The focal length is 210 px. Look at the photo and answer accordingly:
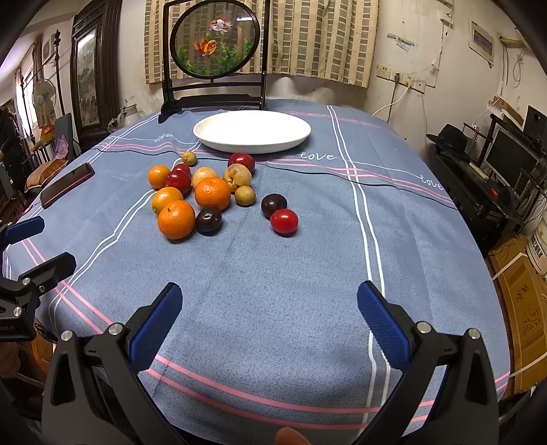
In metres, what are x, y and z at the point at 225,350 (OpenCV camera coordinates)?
(-0.034, 0.095, 0.134)

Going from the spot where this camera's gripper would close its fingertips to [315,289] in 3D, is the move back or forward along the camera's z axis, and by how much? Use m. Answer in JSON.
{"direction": "forward", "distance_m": 0.054}

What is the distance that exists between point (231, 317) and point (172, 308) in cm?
7.7

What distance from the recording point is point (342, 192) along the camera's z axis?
11.51 inches

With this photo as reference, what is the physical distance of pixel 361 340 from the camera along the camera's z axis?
14.3 cm

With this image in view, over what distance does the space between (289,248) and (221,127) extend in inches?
15.16

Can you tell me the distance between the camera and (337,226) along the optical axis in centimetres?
24.5

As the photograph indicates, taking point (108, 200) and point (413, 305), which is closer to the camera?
point (413, 305)

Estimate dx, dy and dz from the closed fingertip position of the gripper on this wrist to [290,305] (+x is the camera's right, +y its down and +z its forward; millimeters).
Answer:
(15, 34, 42)

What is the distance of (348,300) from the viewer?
6.83 inches

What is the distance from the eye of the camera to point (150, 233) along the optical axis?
0.224 metres

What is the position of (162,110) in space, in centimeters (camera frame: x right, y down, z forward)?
(-36.4, -38.0, 56.1)

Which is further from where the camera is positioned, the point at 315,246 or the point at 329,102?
the point at 329,102

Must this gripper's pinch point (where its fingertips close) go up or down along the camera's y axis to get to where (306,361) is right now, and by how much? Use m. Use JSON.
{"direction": "down", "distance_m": 0.067}

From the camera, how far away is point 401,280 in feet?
0.606

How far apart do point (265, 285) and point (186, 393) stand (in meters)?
0.118

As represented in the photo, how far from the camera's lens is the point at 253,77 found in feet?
3.353

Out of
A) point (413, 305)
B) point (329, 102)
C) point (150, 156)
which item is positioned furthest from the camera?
point (329, 102)

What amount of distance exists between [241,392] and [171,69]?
152.3 cm

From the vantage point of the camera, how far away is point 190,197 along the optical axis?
0.918 feet

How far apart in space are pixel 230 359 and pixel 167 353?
0.050 meters

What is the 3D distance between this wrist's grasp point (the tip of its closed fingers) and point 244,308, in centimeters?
5.6

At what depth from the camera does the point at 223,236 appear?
228 millimetres

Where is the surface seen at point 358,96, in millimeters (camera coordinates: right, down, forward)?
(522, -759, 1007)

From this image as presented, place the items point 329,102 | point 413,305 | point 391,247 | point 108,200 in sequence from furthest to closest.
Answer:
1. point 329,102
2. point 108,200
3. point 391,247
4. point 413,305

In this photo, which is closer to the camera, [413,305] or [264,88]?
[413,305]

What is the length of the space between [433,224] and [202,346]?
1.089 ft
